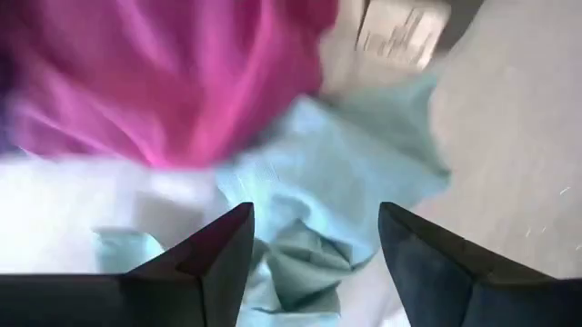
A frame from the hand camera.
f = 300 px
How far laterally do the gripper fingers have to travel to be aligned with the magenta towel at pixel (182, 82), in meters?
0.061 metres left
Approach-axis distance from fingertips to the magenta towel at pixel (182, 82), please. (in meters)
About 0.041 metres
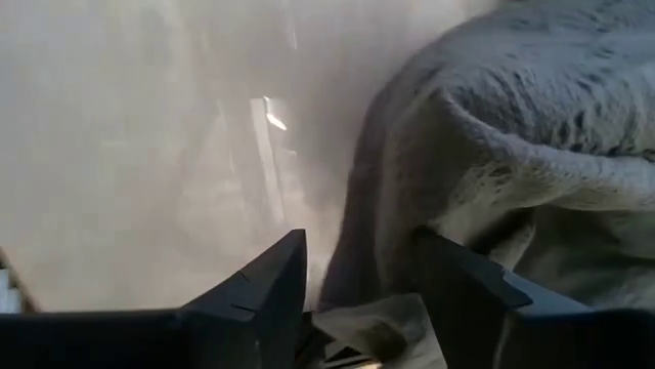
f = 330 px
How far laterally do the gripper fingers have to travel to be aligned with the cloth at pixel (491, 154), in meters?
0.035 metres right
